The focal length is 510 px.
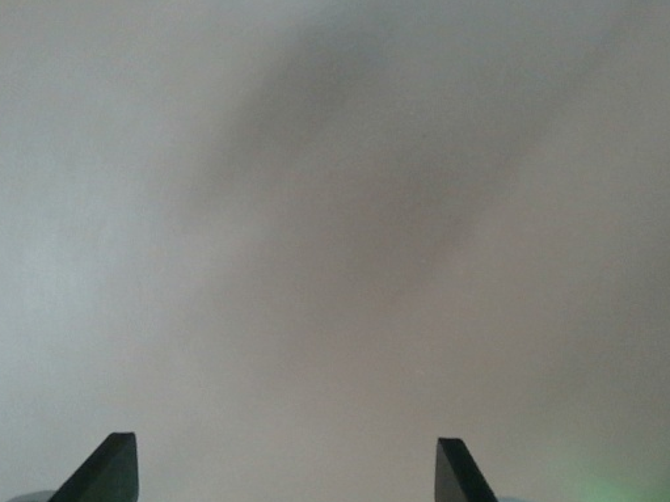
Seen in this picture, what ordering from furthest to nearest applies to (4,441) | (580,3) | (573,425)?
(573,425), (580,3), (4,441)

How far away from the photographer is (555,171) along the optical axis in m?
0.456

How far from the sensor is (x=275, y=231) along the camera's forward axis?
40.0 centimetres

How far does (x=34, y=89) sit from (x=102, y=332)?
0.177 meters

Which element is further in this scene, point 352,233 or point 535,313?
point 535,313

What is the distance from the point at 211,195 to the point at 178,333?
0.112m

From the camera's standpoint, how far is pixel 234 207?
0.387m

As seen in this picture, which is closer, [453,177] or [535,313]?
[453,177]

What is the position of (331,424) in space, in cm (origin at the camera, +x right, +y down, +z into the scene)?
(-0.4, 15.6, 45.1)

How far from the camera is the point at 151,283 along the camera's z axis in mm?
382

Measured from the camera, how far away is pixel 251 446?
1.424 feet

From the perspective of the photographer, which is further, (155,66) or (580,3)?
(580,3)

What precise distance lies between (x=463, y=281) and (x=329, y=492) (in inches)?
9.16

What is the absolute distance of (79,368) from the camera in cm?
38.1

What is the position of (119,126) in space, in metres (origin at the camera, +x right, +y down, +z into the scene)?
(-0.151, -0.087, 0.354)

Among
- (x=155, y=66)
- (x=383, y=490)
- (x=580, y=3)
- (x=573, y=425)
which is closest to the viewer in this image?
(x=155, y=66)

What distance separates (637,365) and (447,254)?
264 mm

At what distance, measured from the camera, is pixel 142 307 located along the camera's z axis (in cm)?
38.4

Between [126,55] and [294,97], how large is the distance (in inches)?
4.68

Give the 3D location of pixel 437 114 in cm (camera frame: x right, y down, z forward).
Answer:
(8.2, -10.9, 41.5)

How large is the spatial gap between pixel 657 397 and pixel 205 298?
0.494 meters

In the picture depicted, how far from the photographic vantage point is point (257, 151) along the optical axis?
1.258ft

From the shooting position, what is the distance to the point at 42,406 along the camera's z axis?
14.92 inches
